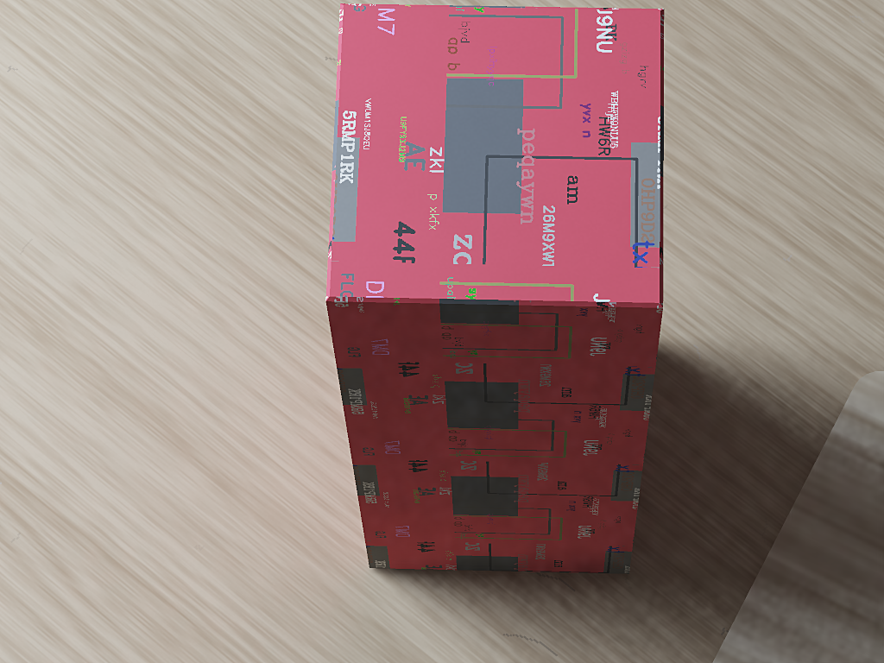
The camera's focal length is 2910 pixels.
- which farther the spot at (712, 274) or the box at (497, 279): the spot at (712, 274)
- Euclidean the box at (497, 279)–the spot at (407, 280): 19 mm
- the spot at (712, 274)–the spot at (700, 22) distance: 79 mm
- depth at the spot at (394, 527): 756 mm
